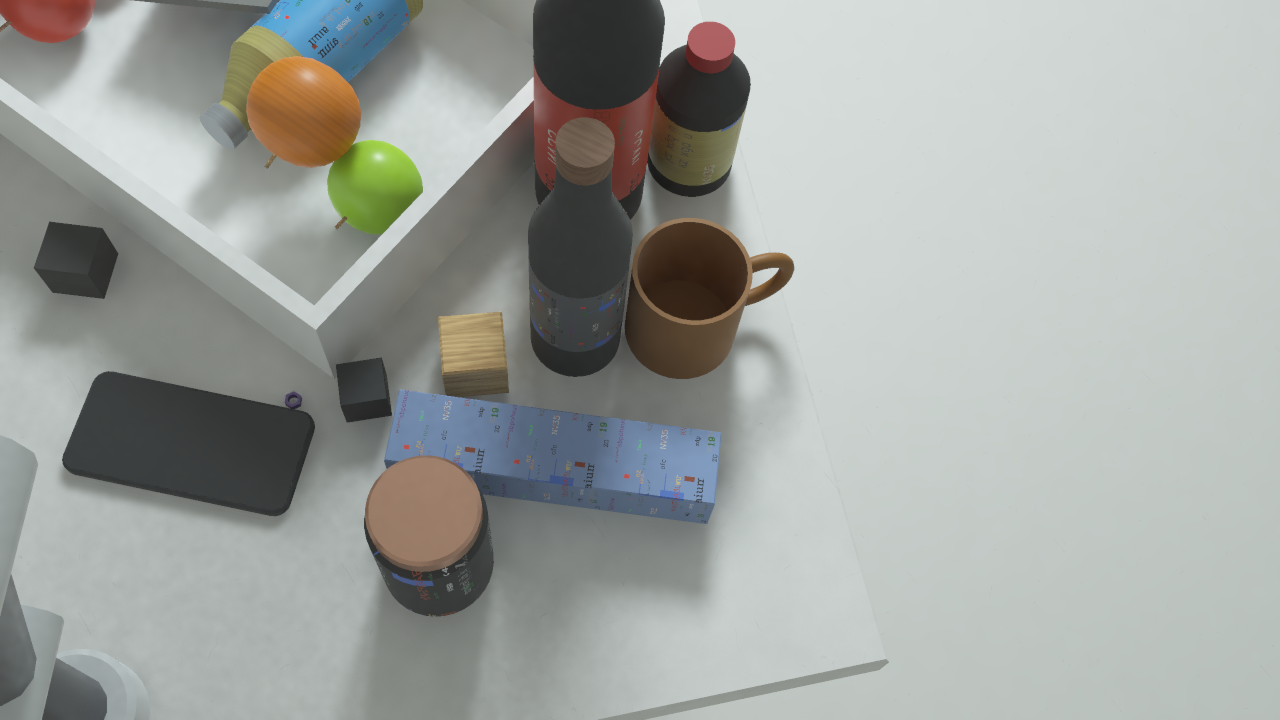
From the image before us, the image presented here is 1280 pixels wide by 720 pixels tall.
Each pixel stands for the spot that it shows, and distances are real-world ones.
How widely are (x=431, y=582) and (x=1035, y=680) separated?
1088 mm

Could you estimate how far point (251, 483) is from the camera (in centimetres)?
79.9

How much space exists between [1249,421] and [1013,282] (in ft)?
1.180

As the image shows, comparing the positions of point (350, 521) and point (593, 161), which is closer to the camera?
point (593, 161)

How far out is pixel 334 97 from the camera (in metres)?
0.803

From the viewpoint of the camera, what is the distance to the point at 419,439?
2.570 feet

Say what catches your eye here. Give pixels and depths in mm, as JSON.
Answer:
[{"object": "block", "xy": [473, 354], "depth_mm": 810}, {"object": "bottle", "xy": [579, 256], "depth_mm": 714}]

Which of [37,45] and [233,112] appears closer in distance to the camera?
[233,112]

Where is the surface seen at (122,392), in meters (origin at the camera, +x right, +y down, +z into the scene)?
(-0.328, 0.021, 0.818)

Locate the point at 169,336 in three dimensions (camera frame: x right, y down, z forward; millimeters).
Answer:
(-308, -15, 845)

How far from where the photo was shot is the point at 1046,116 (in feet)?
6.289

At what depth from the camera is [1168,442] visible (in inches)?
67.48

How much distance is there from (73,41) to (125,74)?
4.9cm

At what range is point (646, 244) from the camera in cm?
80.6

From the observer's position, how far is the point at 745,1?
196.7cm

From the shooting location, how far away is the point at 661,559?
0.806m

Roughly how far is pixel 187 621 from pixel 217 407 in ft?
0.441
